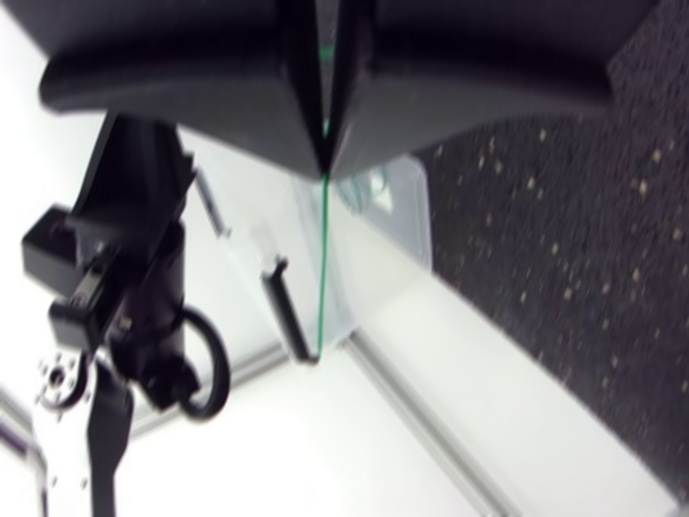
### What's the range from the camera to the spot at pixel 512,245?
About 31.2 centimeters.

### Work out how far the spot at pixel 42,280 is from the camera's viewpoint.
Estimated at 19.2 centimeters.

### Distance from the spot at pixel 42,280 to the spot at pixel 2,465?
I get 68.1 centimeters.

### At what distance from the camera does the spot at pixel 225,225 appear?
Looks like 56.8 centimeters.

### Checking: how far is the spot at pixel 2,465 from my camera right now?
Maybe 49.7 centimeters.

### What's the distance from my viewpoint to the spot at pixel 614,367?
Maybe 24.9 centimeters.

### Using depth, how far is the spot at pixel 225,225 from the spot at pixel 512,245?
My estimate is 40.1 centimeters.

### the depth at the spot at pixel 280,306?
Somewhere near 32.4 centimeters.

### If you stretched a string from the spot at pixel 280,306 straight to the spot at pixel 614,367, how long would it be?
My estimate is 26.8 centimeters.

